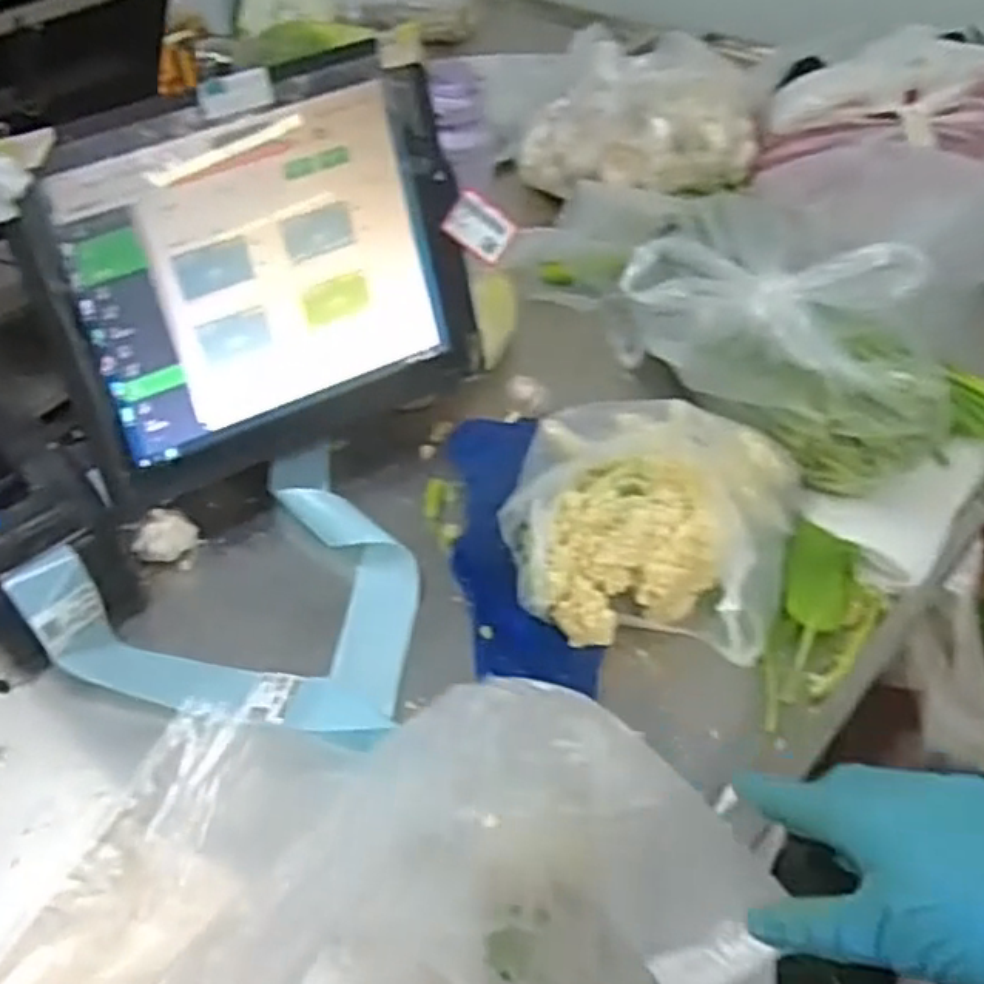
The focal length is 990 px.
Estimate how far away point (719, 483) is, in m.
0.808
